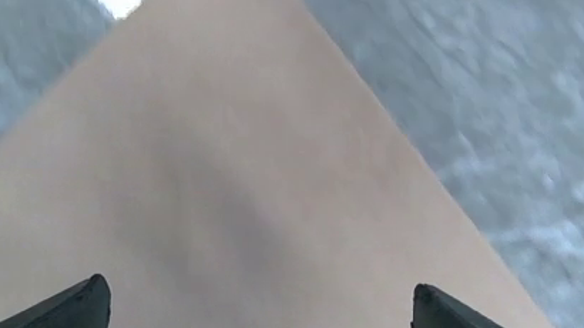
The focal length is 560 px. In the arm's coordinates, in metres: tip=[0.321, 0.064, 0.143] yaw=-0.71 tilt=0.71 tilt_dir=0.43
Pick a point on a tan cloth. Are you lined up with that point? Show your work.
Tan cloth: pixel (214, 164)
Going straight down, the gripper lands at: (178, 204)
Gap right in the image: about 0.018 m
Gap up in the image: about 0.018 m
Image right, in the arm's axes = (cos(yaw), sin(yaw)) = (cos(-0.71), sin(-0.71)) = (0.758, -0.652)
Image up, in the arm's axes = (-sin(yaw), cos(yaw)) = (0.652, 0.758)
Move = gap right * image right + gap up * image up = 0.018 * (0.758, -0.652) + 0.018 * (0.652, 0.758) = (0.025, 0.002) m
Target = tip + move = (0.321, 0.064) + (0.025, 0.002) = (0.346, 0.066) m
Length of the move = sqrt(0.025^2 + 0.002^2) = 0.025 m
Lined up (within 0.02 m)? 0.025 >= 0.02, so no
